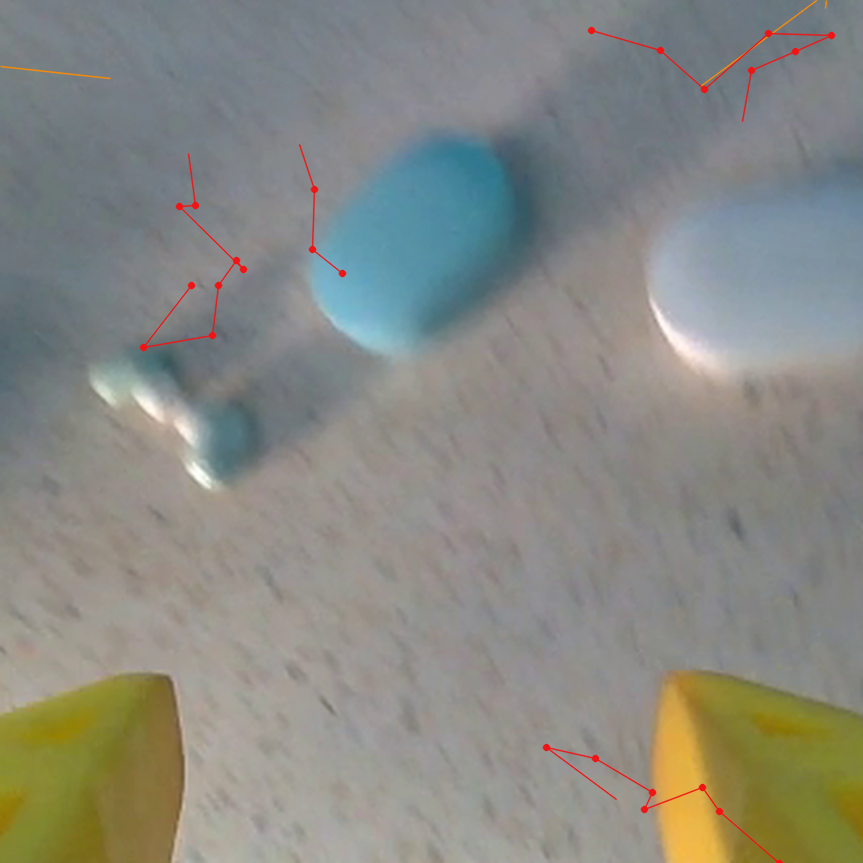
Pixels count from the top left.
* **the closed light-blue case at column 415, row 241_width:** 5.9 centimeters
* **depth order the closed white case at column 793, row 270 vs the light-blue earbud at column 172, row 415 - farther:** the light-blue earbud
